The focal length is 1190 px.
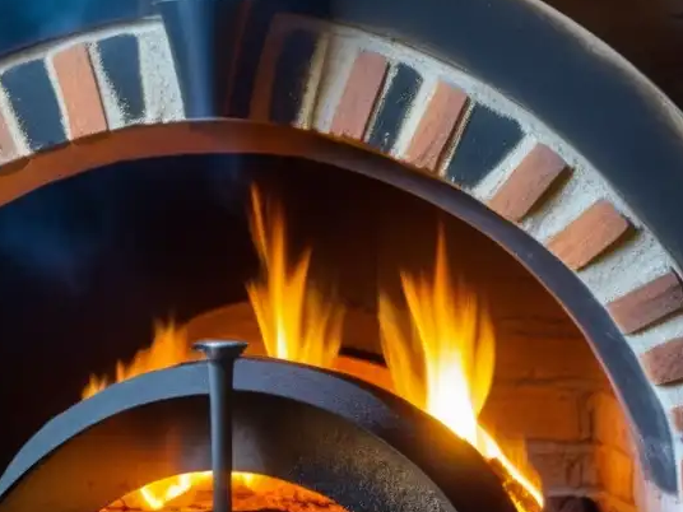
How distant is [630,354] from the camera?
1.60 meters

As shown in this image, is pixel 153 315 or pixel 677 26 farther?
pixel 153 315

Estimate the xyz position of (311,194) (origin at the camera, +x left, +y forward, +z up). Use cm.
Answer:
(6, 219, 11)

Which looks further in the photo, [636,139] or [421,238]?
[421,238]

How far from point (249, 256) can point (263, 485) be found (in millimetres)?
441

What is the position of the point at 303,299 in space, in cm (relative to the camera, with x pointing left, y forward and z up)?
(7, 217, -8)

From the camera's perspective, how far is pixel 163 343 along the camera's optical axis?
7.11ft

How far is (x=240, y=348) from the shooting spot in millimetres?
1513

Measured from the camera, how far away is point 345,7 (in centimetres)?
157

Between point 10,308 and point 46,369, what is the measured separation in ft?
0.43

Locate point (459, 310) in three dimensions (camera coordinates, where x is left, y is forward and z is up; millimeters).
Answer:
(-207, 2131, -97)

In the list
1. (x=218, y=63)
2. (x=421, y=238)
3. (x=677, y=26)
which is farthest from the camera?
(x=421, y=238)

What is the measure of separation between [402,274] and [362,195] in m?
0.16

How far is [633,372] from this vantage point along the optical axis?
162 cm

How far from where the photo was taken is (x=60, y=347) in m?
2.17

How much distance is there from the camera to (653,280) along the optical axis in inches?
61.3

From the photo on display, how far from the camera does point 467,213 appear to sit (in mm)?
1678

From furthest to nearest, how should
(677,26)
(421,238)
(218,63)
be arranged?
(421,238), (677,26), (218,63)

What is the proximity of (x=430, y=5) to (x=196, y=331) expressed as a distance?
2.85 feet

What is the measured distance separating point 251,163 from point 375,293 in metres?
0.33

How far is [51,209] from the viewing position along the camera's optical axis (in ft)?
7.06

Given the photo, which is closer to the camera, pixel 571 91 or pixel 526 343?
pixel 571 91

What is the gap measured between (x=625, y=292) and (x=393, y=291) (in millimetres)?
678
